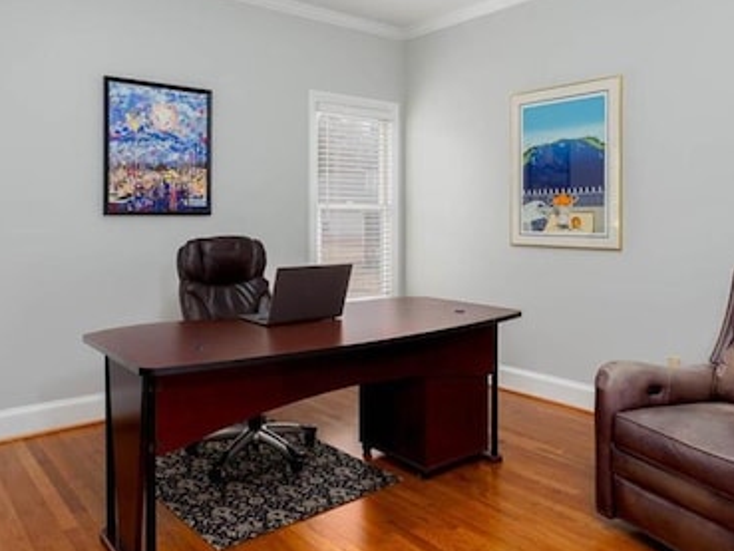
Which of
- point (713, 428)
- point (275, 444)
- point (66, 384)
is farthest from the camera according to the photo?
point (66, 384)

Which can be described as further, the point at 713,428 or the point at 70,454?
the point at 70,454

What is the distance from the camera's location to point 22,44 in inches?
138

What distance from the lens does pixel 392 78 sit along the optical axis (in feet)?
16.8

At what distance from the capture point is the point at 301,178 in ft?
15.2

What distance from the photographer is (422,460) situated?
10.1 ft

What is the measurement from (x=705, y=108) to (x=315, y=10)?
2.66m

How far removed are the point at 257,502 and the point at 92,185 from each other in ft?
6.75

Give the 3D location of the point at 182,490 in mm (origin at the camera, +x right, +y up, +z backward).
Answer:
(-799, -929, -2958)

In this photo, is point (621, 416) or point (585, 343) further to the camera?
point (585, 343)

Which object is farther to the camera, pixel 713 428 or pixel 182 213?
pixel 182 213

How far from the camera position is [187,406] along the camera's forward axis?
223 cm

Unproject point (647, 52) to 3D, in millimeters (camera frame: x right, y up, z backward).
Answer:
(1573, 1248, -3574)

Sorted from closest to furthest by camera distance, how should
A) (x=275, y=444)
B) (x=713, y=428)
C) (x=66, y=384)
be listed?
(x=713, y=428) → (x=275, y=444) → (x=66, y=384)

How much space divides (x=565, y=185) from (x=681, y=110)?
0.81 metres

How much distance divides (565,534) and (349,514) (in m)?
0.85

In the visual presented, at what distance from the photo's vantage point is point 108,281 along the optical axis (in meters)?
3.89

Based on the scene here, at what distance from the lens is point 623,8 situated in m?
3.66

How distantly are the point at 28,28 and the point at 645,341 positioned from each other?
377 centimetres

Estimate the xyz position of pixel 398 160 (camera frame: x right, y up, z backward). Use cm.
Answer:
(26, 92, -516)

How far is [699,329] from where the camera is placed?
3453 millimetres

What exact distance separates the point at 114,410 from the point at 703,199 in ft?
9.77

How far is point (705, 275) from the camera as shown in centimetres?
341
